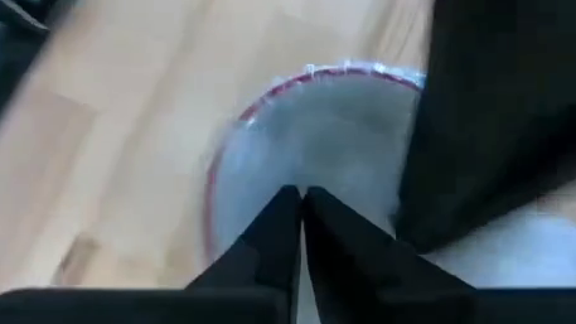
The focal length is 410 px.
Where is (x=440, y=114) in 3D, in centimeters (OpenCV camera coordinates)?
(3.7, -1.2, 10.0)

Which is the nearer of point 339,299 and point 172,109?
point 339,299

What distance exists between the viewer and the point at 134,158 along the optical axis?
0.680 feet

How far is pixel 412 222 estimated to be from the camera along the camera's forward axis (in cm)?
11.4

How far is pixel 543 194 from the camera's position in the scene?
92 mm

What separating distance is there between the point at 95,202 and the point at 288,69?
0.12 metres

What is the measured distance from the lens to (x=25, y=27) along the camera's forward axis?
19.8cm

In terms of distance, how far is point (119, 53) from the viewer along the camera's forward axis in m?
0.21

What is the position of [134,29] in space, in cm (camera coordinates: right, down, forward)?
(-8.3, -7.1, 21.4)

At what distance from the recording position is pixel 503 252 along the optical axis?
22.3cm

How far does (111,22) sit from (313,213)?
18.0 cm

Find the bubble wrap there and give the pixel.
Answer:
(313, 145)

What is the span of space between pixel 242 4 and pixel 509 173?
6.99 inches

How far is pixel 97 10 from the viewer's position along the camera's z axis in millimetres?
213

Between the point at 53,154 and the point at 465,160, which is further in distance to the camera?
the point at 53,154

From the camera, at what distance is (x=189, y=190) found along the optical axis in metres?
0.21

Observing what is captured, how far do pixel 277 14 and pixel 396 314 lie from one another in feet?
0.66
